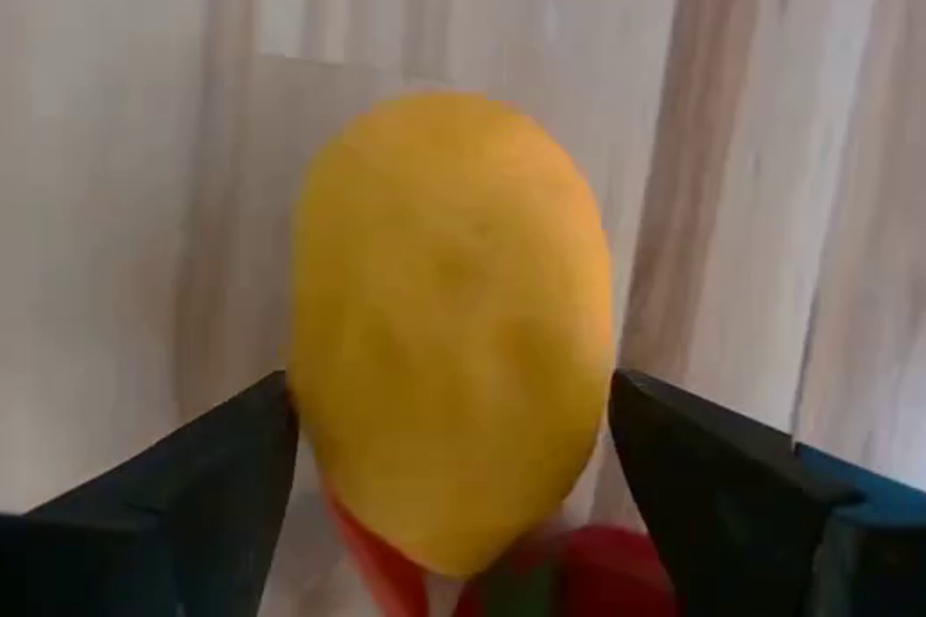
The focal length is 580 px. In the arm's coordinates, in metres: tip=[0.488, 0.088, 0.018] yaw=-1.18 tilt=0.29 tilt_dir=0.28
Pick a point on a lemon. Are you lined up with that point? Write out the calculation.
Lemon: at (451, 321)
Where the gripper would land: (467, 392)
Error right in the image ≈ -0.005 m
Error up in the image ≈ 0.016 m
Image right, in the arm's axes = (cos(yaw), sin(yaw)) = (cos(-1.18), sin(-1.18)) = (0.381, -0.925)
Image up, in the arm's axes = (-sin(yaw), cos(yaw)) = (0.925, 0.381)
Move = error right × image right + error up × image up = -0.005 × (0.381, -0.925) + 0.016 × (0.925, 0.381) = (0.013, 0.011) m
New position = tip + move = (0.488, 0.088) + (0.013, 0.011) = (0.501, 0.099) m
Length of the move = √(0.013² + 0.011²) = 0.017 m
Lined up (within 0.02 m)? 0.017 < 0.02, so yes
